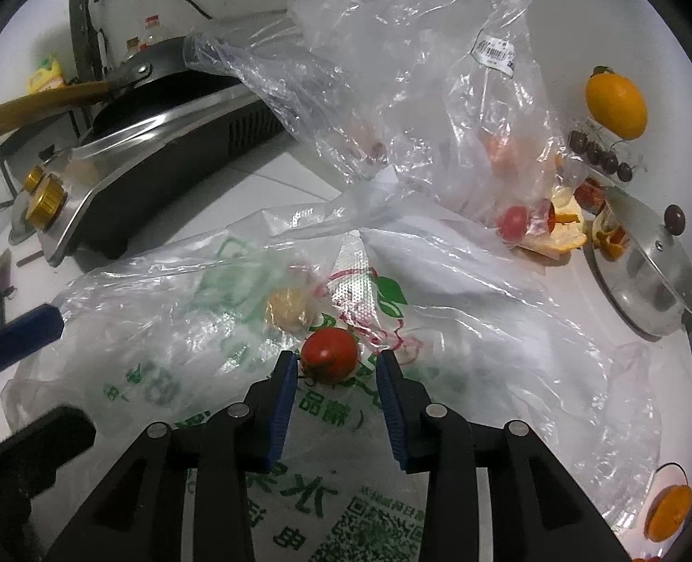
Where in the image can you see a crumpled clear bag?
(432,101)

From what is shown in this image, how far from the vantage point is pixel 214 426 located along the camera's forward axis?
65 millimetres

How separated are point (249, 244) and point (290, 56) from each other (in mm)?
224

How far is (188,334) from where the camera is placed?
0.454 feet

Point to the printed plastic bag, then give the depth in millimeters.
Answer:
(295, 463), 106 millimeters

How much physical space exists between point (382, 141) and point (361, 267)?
10.2 centimetres

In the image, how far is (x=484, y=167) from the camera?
15.5cm

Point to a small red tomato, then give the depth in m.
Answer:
[331,353], 0.120 m

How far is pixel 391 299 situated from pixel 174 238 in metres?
0.187

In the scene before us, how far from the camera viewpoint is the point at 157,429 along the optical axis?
0.060 metres

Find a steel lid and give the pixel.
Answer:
(648,278)

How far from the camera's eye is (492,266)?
0.384ft

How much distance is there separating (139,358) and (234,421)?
0.109 meters

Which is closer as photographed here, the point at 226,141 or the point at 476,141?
the point at 476,141

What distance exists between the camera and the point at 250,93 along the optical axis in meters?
0.215

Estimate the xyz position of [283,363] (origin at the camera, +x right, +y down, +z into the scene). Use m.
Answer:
(-0.024, 0.033, 0.105)

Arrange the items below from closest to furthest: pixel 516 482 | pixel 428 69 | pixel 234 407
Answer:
pixel 516 482 → pixel 234 407 → pixel 428 69

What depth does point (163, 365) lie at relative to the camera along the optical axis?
0.423ft

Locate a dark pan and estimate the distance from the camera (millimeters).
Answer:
[159, 85], 214 millimeters

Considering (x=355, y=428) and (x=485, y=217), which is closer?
(x=355, y=428)

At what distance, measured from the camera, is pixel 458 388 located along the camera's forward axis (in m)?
0.122

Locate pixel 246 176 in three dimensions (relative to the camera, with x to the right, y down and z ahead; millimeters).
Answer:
(-102, -108, 261)

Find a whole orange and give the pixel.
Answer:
[618,106]
